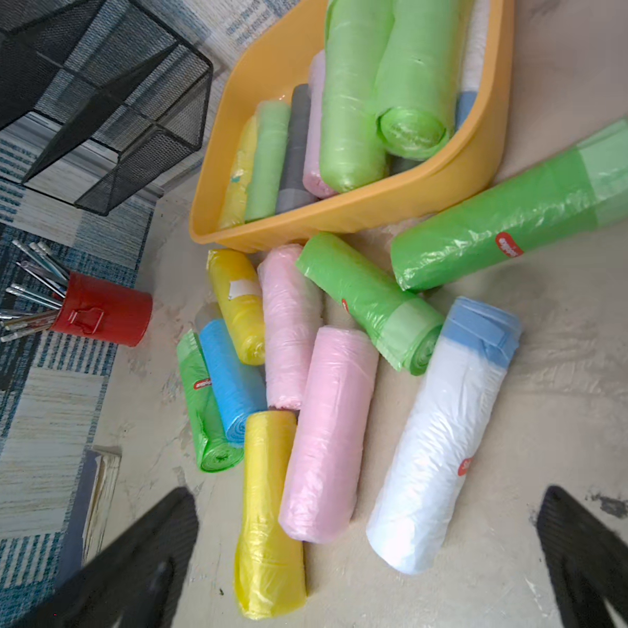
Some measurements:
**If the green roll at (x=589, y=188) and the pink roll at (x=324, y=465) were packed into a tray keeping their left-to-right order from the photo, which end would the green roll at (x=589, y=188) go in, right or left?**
Right

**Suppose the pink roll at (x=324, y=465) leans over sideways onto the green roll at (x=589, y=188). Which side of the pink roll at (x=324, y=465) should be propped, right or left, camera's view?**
Right

